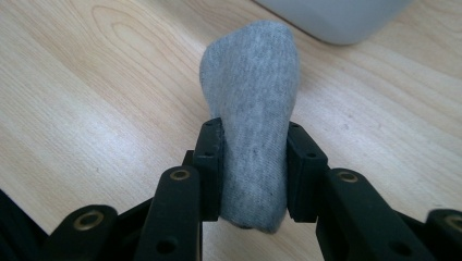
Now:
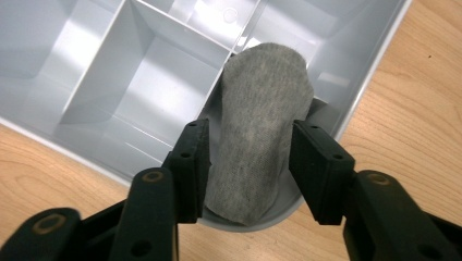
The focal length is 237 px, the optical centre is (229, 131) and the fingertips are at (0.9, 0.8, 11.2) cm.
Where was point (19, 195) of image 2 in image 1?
[111, 40]
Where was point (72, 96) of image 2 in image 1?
out of view
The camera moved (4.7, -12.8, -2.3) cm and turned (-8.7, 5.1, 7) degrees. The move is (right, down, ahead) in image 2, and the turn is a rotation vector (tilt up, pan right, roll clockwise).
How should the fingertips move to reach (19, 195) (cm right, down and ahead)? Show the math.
Match in image 1: (111, 40)
Lens distortion: small
With the camera's turn undone = (111, 40) rotated by (8.7, -5.1, -7) degrees = (59, 8)
Disparity in y = 8 - 195 = -187 px
Pixels from centre = 8 - 131 = -123 px
Depth = (focal length * move down - pixels from centre * move ahead) / disparity = (237 * (-12.8) - (-123) * (-2.3)) / (-187) = (-3033.6 - 282.9) / (-187) = -3316.5 / (-187) = 17.7 cm
Right of the camera ≈ -15.9 cm
Down from the camera ≈ 4.8 cm
From the fingertips = (right, down, depth) - fingertips = (-15.9, 4.8, 17.7) - (0.9, 0.8, 11.2) = (-16.8, 4.0, 6.5) cm
Between the fingers? no
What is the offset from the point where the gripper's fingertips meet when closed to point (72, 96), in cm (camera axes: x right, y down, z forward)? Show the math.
Match in image 1: out of view, so can't triangulate
Estimated depth ≈ 12.0 cm
Right of the camera ≈ -8.1 cm
Down from the camera ≈ -1.8 cm
From the fingertips = (right, down, depth) - fingertips = (-8.1, -1.8, 12.0) - (0.9, 0.8, 11.2) = (-9.0, -2.6, 0.8) cm
Between the fingers? no
